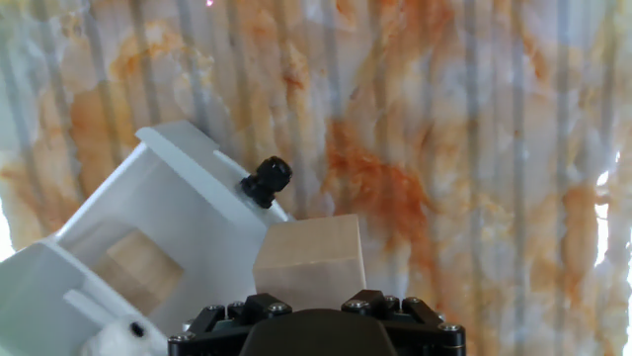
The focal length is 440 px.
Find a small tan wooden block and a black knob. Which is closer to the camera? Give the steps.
Small tan wooden block: pixel (134, 267), depth: about 36.5 cm
Black knob: pixel (264, 183), depth: about 32.9 cm
Compare the depths: 32.9 < 36.5
Closer: black knob
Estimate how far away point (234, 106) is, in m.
0.40
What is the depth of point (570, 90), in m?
0.40
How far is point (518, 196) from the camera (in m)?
0.41
